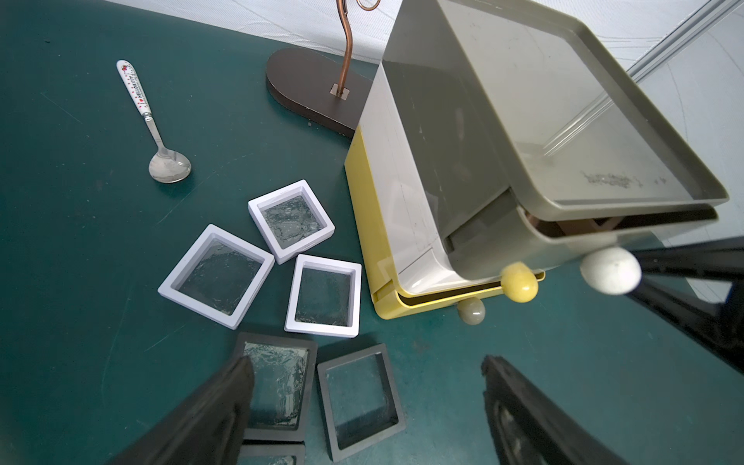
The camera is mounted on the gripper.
Measured horizontally, which side edge of the photo is a longer distance from the white box at (215, 238): left or right?
right
To get the white box at (215, 238) more centred, should the arm rotate the camera a bit left?
yes
